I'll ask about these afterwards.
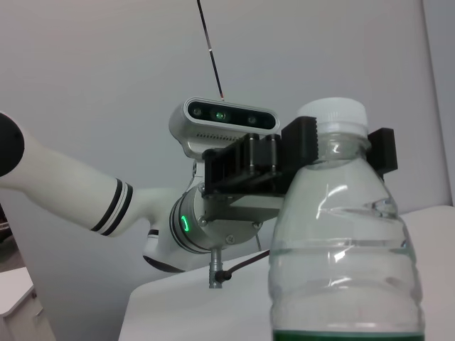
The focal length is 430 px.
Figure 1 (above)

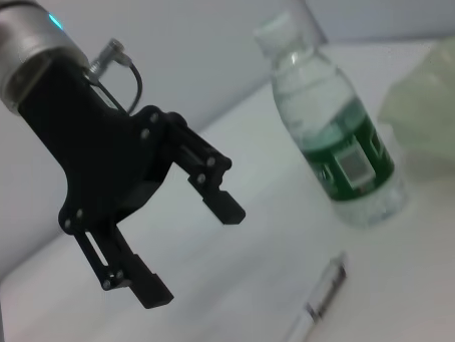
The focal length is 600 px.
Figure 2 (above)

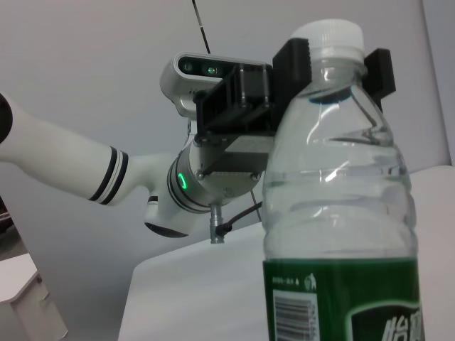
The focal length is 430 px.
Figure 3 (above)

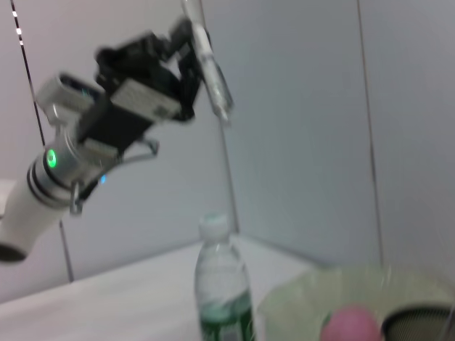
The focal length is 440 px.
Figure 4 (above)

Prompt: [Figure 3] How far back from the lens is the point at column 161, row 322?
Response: 57.0 centimeters

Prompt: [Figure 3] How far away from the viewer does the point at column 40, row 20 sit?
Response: 65.1 centimeters

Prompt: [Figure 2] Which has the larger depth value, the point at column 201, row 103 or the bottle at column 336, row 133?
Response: The point at column 201, row 103

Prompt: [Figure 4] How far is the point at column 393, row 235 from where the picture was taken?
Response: 60.0 centimeters

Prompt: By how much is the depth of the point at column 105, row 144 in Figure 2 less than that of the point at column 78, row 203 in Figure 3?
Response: 37.8 centimeters

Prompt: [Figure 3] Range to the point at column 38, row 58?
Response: 66.5 centimeters

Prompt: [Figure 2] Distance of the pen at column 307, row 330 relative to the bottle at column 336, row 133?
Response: 13.9 centimeters

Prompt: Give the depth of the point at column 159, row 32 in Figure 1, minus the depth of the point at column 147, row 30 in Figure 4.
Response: -18.5 centimeters

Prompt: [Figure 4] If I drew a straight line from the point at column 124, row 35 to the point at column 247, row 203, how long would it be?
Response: 41.8 centimeters

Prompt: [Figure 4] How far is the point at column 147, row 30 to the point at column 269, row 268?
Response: 51.7 centimeters

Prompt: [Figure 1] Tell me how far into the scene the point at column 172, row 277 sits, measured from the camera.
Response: 76.3 centimeters

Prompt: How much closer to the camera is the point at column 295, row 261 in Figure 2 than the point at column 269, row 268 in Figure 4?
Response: 28.0 centimeters

